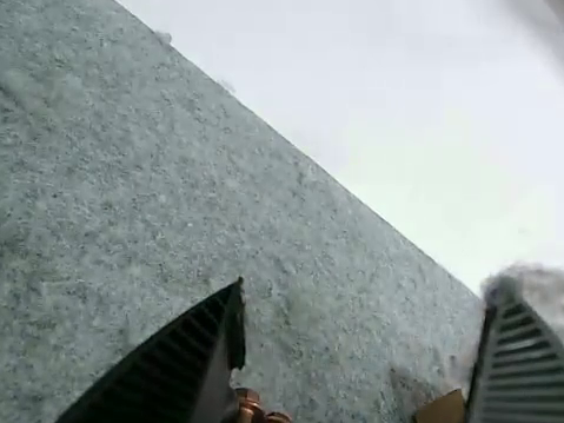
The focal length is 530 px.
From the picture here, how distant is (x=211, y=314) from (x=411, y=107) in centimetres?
37.9

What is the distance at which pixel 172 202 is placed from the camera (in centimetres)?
31.1

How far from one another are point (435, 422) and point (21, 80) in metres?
0.316

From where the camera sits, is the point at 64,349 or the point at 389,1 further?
the point at 389,1

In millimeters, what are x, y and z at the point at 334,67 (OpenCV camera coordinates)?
(43, -118, 441)

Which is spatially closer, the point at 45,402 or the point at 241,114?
the point at 45,402

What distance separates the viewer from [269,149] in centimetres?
44.3

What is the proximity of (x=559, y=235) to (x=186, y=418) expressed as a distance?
0.529 meters

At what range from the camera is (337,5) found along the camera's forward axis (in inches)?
16.26

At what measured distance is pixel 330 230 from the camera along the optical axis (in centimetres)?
43.2

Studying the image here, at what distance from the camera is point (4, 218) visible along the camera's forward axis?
8.83 inches

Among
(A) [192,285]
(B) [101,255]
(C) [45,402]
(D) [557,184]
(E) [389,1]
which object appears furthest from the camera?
(D) [557,184]

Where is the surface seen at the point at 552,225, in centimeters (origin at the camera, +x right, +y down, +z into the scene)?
(26.4, 1.4, 52.4)

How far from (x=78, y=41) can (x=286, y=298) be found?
0.696ft

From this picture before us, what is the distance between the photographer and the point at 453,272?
564 mm

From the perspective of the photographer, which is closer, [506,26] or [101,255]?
[101,255]

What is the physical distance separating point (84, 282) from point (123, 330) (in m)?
0.027

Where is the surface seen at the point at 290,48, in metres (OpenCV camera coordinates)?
(0.007, -0.131, 0.433)

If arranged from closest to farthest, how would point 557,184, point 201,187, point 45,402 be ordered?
point 45,402 → point 201,187 → point 557,184

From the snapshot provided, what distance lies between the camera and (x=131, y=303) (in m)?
0.244

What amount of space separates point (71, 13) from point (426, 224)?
1.187 feet

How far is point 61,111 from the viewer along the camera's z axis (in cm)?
29.1

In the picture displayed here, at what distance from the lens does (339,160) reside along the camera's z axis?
1.608 feet
